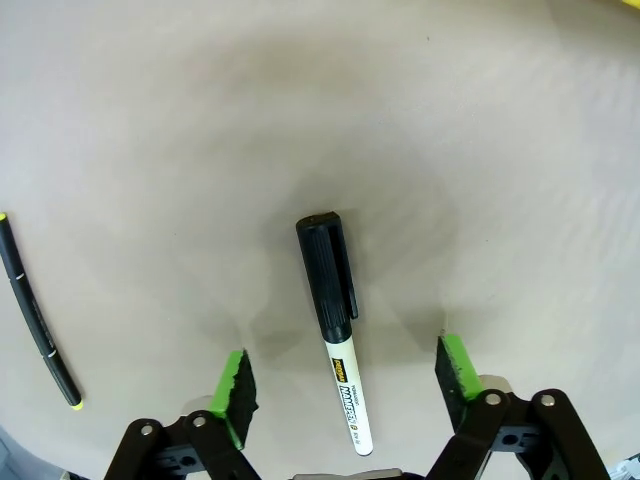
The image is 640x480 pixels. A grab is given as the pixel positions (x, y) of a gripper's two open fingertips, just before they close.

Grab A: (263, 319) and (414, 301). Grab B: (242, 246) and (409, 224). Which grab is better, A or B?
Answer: A

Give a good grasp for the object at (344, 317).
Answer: [[309, 368], [383, 358]]

